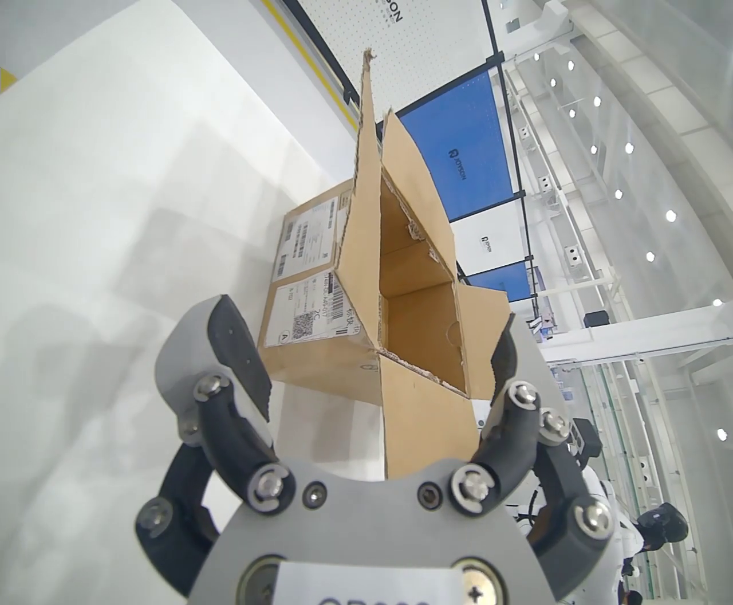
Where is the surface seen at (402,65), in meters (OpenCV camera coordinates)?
(0.201, -1.707, 1.888)

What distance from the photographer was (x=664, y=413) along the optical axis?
5.50 m

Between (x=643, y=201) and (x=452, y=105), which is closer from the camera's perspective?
(x=452, y=105)

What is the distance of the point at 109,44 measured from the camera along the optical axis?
0.23 meters

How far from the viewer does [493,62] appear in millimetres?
1852

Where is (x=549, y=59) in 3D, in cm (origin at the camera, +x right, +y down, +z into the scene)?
(434.7, -605.2, 625.8)

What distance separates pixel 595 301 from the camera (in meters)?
5.88

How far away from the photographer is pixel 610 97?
5335 millimetres

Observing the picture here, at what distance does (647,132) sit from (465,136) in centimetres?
552.4

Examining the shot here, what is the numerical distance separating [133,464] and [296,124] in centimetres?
176.7

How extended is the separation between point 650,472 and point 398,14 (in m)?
8.81

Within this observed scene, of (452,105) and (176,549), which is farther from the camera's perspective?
(452,105)

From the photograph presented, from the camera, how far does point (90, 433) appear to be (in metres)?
0.18

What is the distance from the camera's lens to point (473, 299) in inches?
22.01

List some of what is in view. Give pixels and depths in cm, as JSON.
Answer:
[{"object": "box", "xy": [310, 322], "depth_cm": 27.7}]

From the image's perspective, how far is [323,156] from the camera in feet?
5.61

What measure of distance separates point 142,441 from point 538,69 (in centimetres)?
979.1

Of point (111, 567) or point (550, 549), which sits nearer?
point (550, 549)
